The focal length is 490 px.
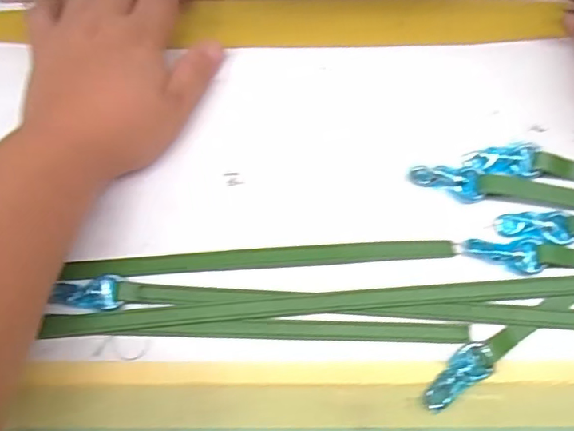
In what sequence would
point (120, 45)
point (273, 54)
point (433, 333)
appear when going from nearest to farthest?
point (433, 333)
point (120, 45)
point (273, 54)

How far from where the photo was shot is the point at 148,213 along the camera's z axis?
34.0 cm

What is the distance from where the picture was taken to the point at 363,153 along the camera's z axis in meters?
0.351

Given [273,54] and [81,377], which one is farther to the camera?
[273,54]

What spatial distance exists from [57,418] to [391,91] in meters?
0.306

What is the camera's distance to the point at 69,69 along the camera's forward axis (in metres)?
0.331

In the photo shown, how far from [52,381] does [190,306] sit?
9.4 centimetres

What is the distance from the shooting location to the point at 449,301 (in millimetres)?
302

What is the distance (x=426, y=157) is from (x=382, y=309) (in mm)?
112

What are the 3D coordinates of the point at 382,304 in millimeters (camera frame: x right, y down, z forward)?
(61, 56, 307)

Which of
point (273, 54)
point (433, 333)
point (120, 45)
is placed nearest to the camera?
point (433, 333)

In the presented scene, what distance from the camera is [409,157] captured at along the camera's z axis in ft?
1.126

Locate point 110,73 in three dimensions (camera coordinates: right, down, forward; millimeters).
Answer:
(-108, -87, 332)

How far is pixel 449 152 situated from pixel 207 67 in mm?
177

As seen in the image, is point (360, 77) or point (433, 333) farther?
point (360, 77)

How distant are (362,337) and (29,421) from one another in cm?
21.0

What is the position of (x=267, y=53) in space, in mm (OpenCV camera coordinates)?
(-12, -116, 372)

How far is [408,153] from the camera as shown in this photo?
34.4 centimetres

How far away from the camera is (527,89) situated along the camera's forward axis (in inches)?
13.25

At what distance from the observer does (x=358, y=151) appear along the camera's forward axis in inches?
13.84

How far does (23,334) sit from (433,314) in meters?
0.240

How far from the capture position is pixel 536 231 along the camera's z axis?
12.12 inches
